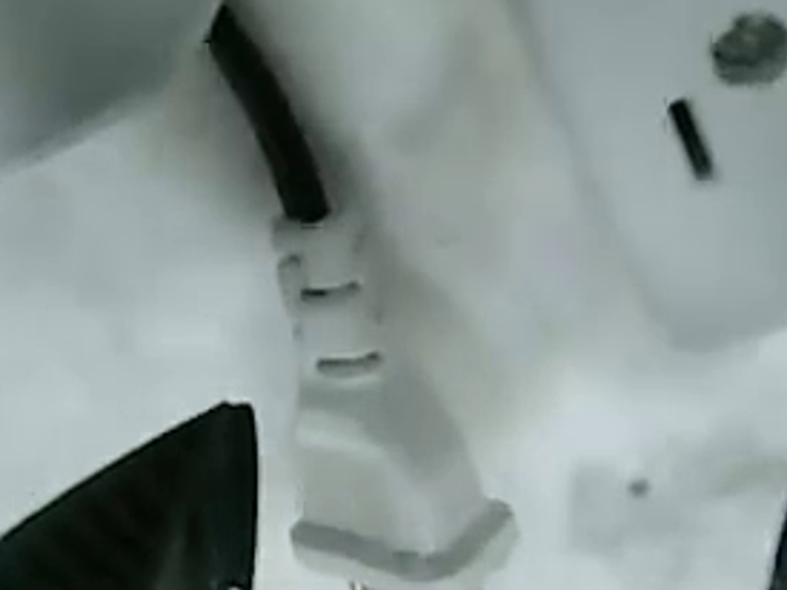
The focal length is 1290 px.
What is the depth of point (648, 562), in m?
0.147
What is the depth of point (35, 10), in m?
0.101
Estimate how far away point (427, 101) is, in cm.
12.1
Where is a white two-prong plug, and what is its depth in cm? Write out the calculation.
Position in the image: (399, 516)
Edges: (301, 500), (453, 420)
Span in pixels = √((453 − 301)² + (500 − 420)²) = 172 px
True span ≈ 1.9 cm
Distance = focal length × true span / span in pixels = 1290 × 1.9 / 172 = 14.2 cm
